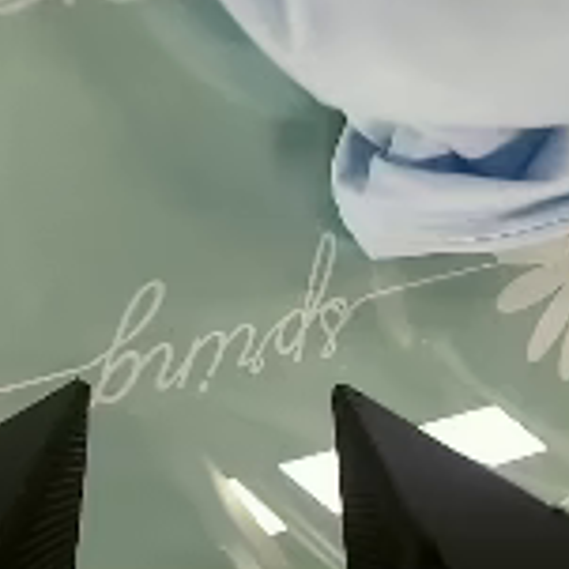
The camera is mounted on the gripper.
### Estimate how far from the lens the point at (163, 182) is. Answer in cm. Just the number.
28.4

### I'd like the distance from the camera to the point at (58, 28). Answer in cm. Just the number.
26.1

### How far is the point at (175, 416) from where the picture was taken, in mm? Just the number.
299

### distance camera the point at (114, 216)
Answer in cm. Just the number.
27.8

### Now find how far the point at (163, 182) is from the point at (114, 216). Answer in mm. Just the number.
19

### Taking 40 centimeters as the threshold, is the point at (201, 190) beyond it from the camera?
No.

